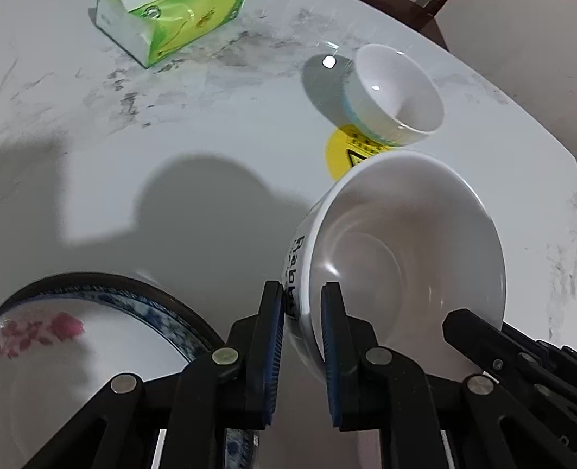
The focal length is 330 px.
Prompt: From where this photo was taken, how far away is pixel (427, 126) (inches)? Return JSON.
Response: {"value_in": 11.9}

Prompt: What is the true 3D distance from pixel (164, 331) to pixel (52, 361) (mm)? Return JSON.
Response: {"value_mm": 79}

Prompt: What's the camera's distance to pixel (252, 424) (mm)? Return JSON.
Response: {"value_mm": 66}

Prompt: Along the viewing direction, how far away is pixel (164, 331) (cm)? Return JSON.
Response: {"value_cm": 19.3}

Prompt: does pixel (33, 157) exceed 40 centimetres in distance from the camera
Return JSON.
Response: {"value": false}

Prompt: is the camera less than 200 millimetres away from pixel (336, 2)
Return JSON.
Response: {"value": false}

